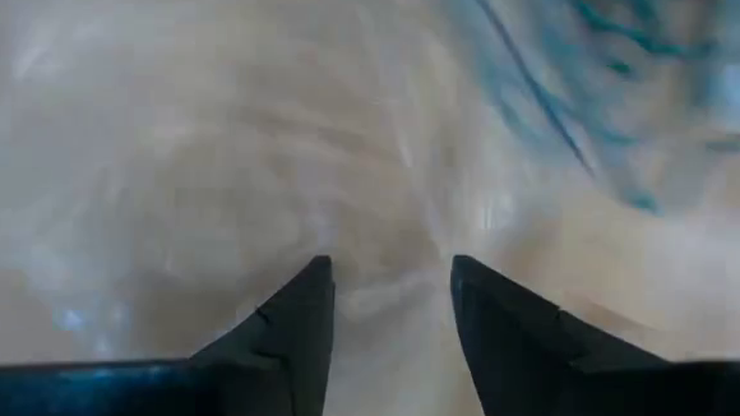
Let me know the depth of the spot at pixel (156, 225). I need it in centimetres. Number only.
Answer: 9.7
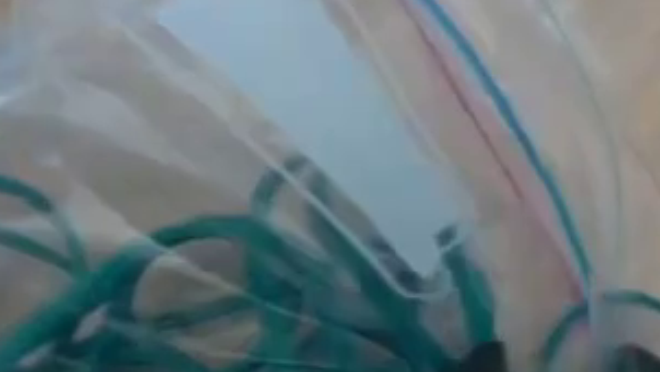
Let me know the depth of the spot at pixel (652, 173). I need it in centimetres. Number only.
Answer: 11.8
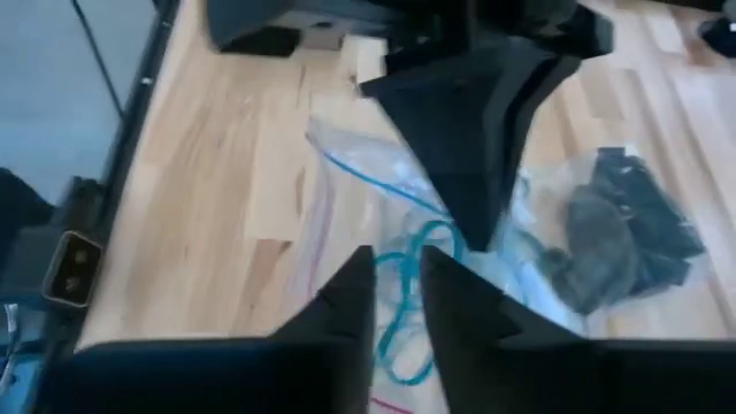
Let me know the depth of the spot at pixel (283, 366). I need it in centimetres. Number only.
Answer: 3.5
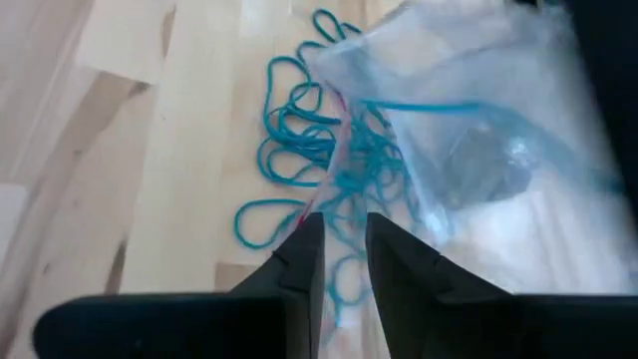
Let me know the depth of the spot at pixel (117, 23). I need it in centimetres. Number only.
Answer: 19.8
